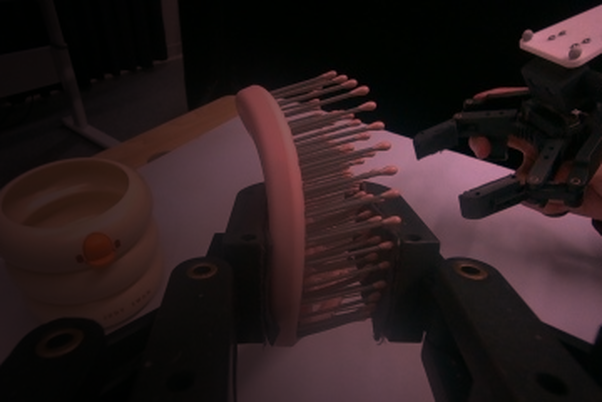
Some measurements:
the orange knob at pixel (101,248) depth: 22 centimetres
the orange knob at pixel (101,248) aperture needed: 2 centimetres
